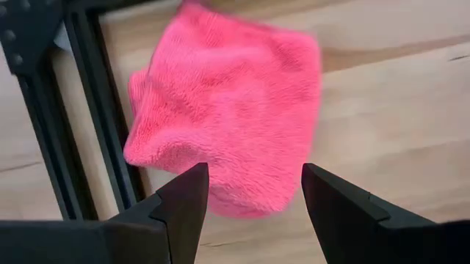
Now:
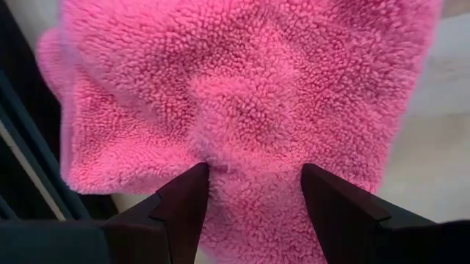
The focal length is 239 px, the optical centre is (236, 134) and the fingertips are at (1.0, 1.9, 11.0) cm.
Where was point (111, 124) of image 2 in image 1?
[161, 119]
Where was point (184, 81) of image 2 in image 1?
[207, 95]
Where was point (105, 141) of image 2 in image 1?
[154, 130]
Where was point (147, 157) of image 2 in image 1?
[177, 136]
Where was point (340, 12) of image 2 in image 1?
[281, 66]
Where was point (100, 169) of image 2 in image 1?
[148, 145]
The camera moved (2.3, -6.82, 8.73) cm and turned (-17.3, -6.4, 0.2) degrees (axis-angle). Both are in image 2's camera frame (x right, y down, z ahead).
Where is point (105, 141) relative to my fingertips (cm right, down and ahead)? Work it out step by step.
In image 1: (154, 130)
Lens distortion: small
With the camera's turn undone = (154, 130) rotated by (17.3, 6.4, -0.2) degrees = (179, 57)
Disparity in y = 57 - 141 = -84 px
Pixels from centre = 57 - 134 = -77 px
Depth = (focal length * move down - pixels from centre * move ahead) / disparity = (239 * (-6.82) - (-77) * 8.73) / (-84) = (-1629.98 - (-672.21)) / (-84) = -957.77 / (-84) = 11.4 cm
Right of the camera = (x - centre x) * depth / focal length = (105 - 236) * 11.4 / 239 = -6.2 cm
Down from the camera = (y - centre y) * depth / focal length = (141 - 134) * 11.4 / 239 = 0.3 cm
Offset = (right, down, depth) - fingertips = (-6.2, 0.3, 11.4) - (1.0, 1.9, 11.0) = (-7.2, -1.6, 0.4) cm
If I closed now, would that point be between the fingertips? no
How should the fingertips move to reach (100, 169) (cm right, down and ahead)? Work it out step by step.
In image 1: (148, 145)
Lens distortion: small
With the camera's turn undone = (148, 145) rotated by (17.3, 6.4, -0.2) degrees = (175, 73)
Disparity in y = 73 - 169 = -96 px
Pixels from centre = 73 - 134 = -61 px
Depth = (focal length * move down - pixels from centre * move ahead) / disparity = (239 * (-6.82) - (-61) * 8.73) / (-96) = (-1629.98 - (-532.53)) / (-96) = -1097.45 / (-96) = 11.4 cm
Right of the camera = (x - centre x) * depth / focal length = (100 - 236) * 11.4 / 239 = -6.5 cm
Down from the camera = (y - centre y) * depth / focal length = (169 - 134) * 11.4 / 239 = 1.7 cm
Offset = (right, down, depth) - fingertips = (-6.5, 1.7, 11.4) - (1.0, 1.9, 11.0) = (-7.5, -0.2, 0.4) cm
If I closed now, would that point be between the fingertips? no
